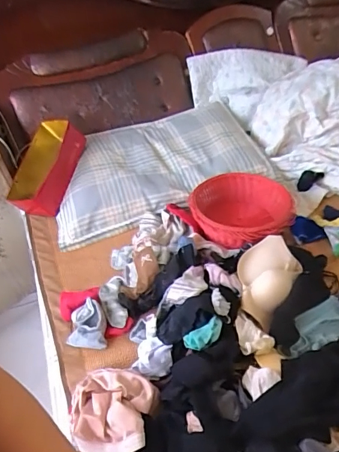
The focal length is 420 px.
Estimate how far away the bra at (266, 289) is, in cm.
97.8
